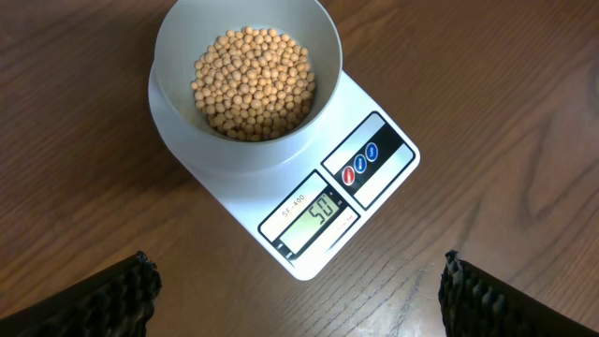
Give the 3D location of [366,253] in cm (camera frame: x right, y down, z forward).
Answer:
(5.6, 7.3, 26.3)

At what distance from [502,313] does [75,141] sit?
0.313 meters

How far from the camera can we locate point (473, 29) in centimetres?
30.6

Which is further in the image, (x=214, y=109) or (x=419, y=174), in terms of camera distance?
(x=419, y=174)

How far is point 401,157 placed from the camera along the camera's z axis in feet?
0.866

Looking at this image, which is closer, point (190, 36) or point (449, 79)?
point (190, 36)

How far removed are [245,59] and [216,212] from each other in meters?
0.127

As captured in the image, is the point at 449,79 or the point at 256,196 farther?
the point at 449,79

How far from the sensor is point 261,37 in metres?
0.238

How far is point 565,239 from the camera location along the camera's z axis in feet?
0.911

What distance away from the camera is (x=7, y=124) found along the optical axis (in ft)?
0.847

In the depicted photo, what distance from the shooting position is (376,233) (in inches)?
10.50

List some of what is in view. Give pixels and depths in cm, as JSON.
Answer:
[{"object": "white scale", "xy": [365, 201], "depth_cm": 25.5}, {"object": "pale bowl", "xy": [247, 84], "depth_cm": 22.3}]

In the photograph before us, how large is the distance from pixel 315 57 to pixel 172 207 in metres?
0.170

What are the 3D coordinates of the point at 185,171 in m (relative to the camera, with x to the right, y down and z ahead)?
(-0.100, 0.002, 0.263)

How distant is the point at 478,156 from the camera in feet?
0.933

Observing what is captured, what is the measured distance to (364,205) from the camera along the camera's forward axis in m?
0.255

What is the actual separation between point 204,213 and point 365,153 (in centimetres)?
14.6
